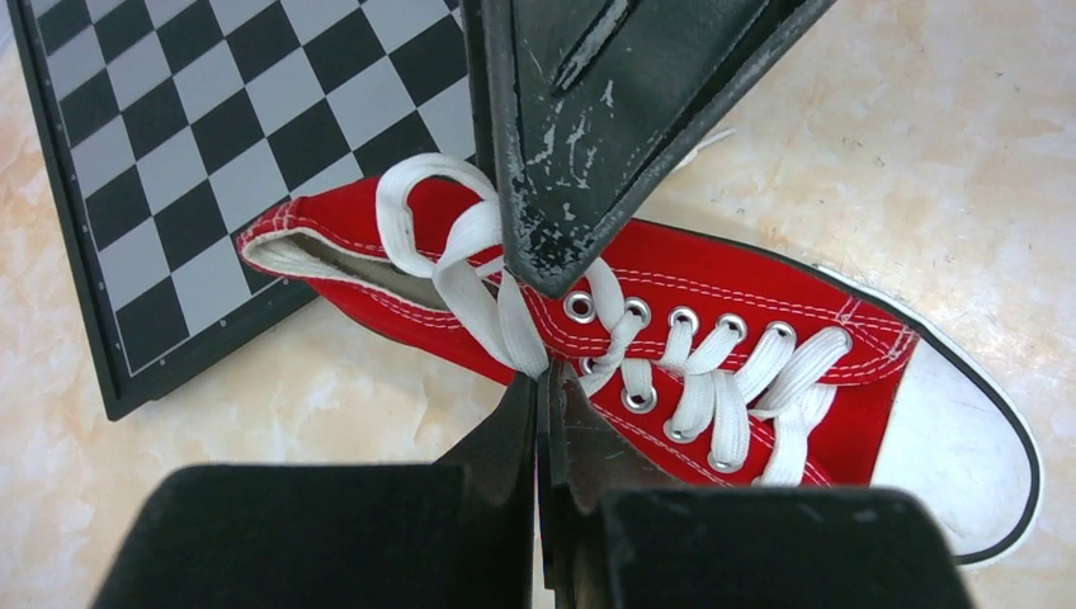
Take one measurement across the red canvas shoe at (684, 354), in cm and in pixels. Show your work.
Actual size ≈ 23.6 cm
Edge pixels: (252, 226), (1039, 459)
Size in pixels = √((1039 − 252)² + (459 − 226)²) = 821 px
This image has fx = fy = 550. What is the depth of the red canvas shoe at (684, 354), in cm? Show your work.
Distance from the camera = focal length × actual size / size in pixels = 550 × 23.6 / 821 = 15.8 cm
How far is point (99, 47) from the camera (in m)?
0.31
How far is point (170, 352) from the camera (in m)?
0.25
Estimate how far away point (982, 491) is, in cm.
15.3
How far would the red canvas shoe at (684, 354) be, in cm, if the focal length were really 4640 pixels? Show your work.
Distance from the camera = focal length × actual size / size in pixels = 4640 × 23.6 / 821 = 133.4 cm
